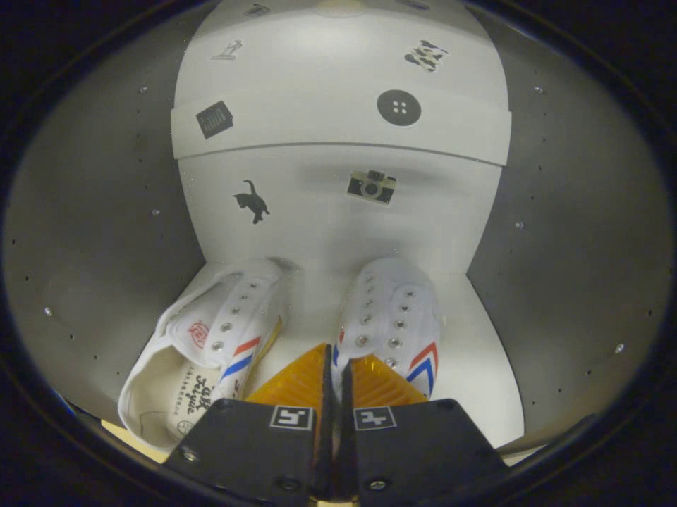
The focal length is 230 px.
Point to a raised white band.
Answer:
(314, 120)

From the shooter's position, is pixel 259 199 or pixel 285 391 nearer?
pixel 285 391

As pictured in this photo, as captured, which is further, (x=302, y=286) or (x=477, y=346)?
(x=302, y=286)

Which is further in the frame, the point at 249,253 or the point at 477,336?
the point at 249,253

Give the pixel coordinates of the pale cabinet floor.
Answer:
[483, 380]

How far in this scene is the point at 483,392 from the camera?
0.118 meters

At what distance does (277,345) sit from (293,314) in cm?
4.1

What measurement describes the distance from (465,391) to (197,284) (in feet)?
0.970

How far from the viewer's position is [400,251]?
0.790 ft

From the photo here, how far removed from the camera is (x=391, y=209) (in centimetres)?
21.1

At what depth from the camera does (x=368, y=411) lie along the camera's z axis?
0.214 feet

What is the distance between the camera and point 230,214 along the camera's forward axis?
220mm

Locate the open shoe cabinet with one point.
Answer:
(88, 232)

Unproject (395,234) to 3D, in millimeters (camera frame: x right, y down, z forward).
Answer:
(59, -23, 228)

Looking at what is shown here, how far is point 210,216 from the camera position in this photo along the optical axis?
0.221 meters

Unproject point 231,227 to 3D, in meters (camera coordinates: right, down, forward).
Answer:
(-0.117, -0.034, 0.229)

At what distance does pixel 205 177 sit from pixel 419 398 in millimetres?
267

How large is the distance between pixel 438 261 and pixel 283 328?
188 millimetres

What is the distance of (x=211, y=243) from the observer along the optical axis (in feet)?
0.797

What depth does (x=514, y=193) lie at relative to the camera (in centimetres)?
15.7
